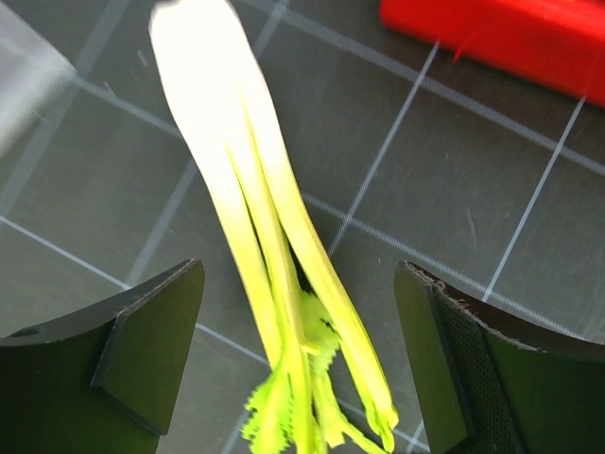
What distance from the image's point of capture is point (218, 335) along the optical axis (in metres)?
0.243

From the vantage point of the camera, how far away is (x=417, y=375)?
4.79 inches

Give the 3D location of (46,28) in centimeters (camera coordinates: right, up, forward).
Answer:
(-18.1, 13.9, 25.7)

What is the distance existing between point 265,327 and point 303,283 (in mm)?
36

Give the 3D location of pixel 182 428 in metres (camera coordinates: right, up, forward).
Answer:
(-0.079, -0.132, 0.240)

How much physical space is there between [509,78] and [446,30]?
5.9 centimetres

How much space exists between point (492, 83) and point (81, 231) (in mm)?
297

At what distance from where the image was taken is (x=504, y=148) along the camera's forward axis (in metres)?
0.247

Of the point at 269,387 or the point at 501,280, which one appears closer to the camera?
the point at 269,387

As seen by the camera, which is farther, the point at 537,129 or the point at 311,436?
the point at 537,129

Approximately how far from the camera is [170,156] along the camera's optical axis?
251mm

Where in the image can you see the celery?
(256, 218)

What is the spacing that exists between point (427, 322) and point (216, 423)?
0.615 ft

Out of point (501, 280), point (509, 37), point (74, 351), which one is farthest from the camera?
point (501, 280)

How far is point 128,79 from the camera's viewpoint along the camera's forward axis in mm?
254

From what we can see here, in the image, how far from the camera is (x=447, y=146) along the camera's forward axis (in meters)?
0.248

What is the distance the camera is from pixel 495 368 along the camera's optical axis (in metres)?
0.073

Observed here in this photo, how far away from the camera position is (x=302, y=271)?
23.2 cm
